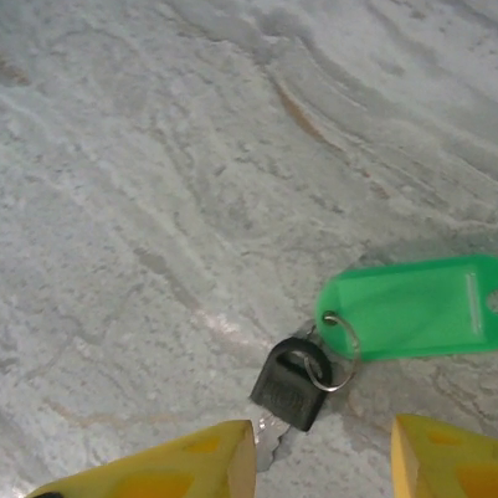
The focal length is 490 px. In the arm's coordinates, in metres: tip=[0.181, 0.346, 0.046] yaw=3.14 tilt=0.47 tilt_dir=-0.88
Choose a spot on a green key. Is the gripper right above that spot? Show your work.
Green key: at (422, 307)
Where the gripper would land: (359, 390)
Error right in the picture ≈ 0.016 m
Error up in the picture ≈ 0.022 m
Picture right, in the arm's axes = (cos(yaw), sin(yaw)) = (cos(3.14), sin(3.14)) = (-1.000, 0.002)
Picture up, in the arm's axes = (-sin(yaw), cos(yaw)) = (-0.002, -1.000)
Move = error right × picture right + error up × picture up = 0.016 × (-1.000, 0.002) + 0.022 × (-0.002, -1.000) = (-0.016, -0.022) m
Target = tip + move = (0.181, 0.346) + (-0.016, -0.022) = (0.165, 0.324) m
Length of the move = √((-0.016)² + (-0.022)²) = 0.027 m
Lined up (within 0.02 m)? 0.027 ≥ 0.02, so no
